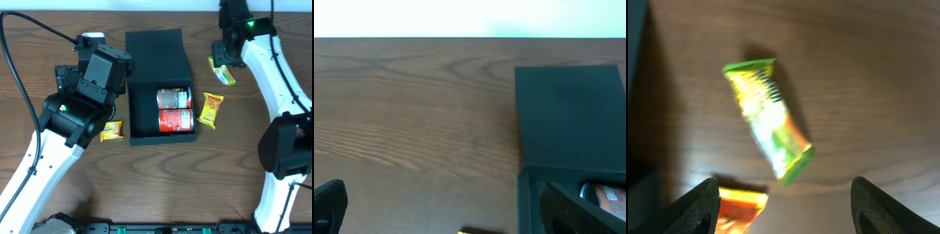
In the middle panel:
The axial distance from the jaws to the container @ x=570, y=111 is 28.3 centimeters.
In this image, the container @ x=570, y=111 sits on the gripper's right.
